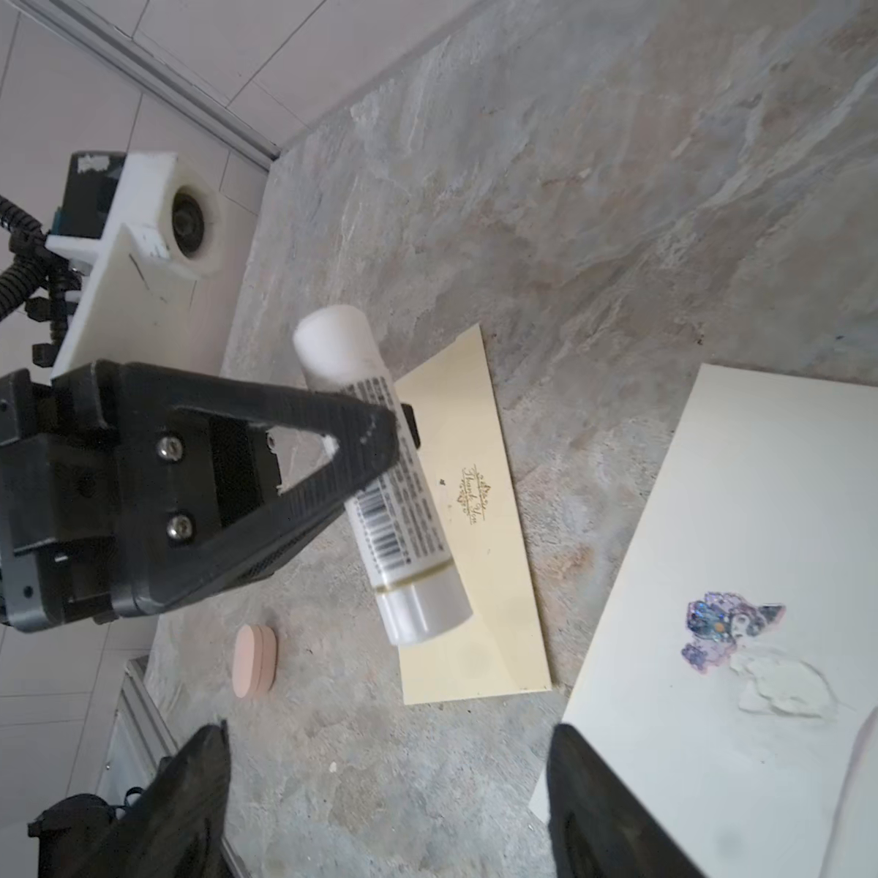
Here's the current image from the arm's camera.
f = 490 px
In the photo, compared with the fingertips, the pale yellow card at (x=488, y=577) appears higher.
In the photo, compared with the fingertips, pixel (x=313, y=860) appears lower.
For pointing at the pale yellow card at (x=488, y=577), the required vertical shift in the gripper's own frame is down.
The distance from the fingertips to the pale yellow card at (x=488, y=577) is 209 mm.
